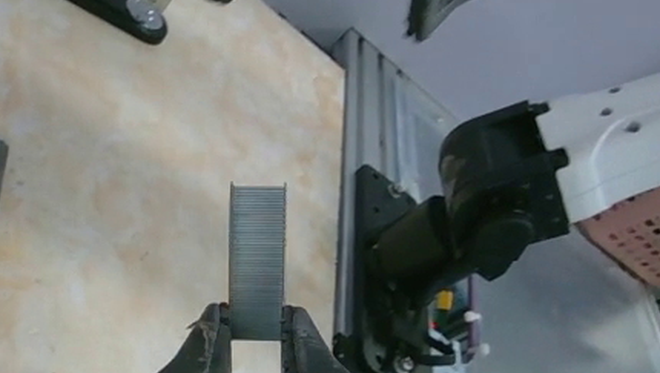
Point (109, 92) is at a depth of 404 mm.
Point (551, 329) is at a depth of 680 mm.
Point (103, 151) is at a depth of 373 mm.
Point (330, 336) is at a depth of 430 mm.
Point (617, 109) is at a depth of 413 mm.
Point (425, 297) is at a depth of 482 mm.
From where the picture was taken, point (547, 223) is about 426 mm away.
